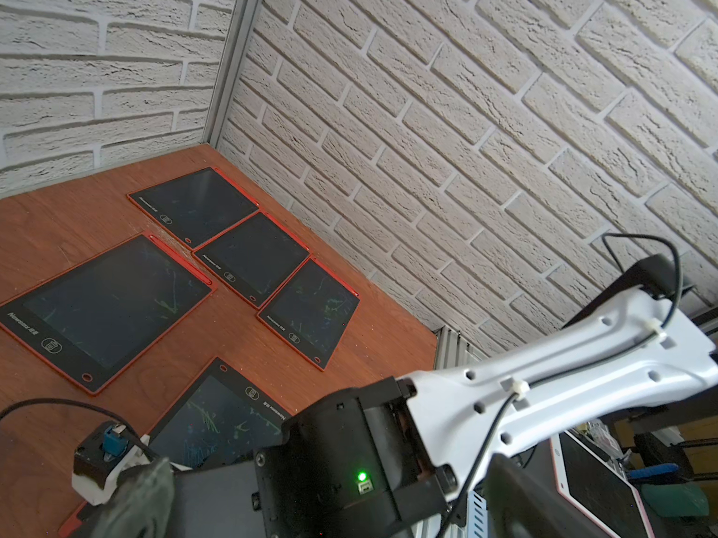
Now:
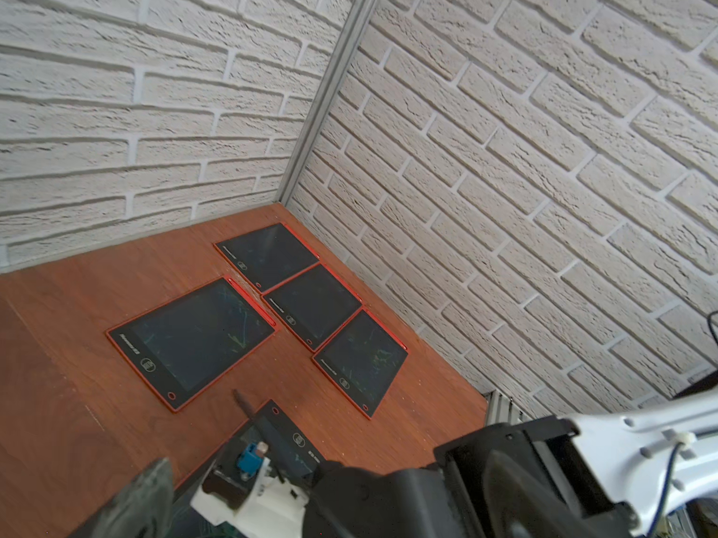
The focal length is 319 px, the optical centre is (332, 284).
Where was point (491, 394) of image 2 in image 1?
[441, 330]
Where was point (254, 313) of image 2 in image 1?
[185, 273]
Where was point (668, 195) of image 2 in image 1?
[607, 117]
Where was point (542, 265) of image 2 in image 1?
[487, 198]
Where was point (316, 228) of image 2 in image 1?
[254, 173]
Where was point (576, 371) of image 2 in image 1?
[517, 300]
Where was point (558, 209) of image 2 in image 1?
[503, 137]
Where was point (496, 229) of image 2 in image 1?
[443, 162]
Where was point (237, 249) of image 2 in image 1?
[158, 200]
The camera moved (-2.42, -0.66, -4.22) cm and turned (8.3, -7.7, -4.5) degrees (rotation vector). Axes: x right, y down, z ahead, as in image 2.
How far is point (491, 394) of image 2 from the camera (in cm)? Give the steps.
In image 1: (441, 330)
Lens distortion: small, but non-square pixels can throw off triangulation
Depth by eye ≈ 74.7 cm
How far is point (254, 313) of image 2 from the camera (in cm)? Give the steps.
In image 1: (185, 273)
Lens distortion: small
With the camera's turn undone = (185, 273) rotated by (-8.3, 7.7, 4.5) degrees = (233, 309)
Parallax in x = 233 − 254 = -21 px
Pixels from centre = 233 − 332 = -99 px
Depth = (focal length × move right − pixels from centre × move ahead) ÷ parallax = (319 × (-2.42) − (-99) × (-4.22)) ÷ (-21) = (-771.98 − 417.78) ÷ (-21) = -1189.76 ÷ (-21) = 56.7 cm
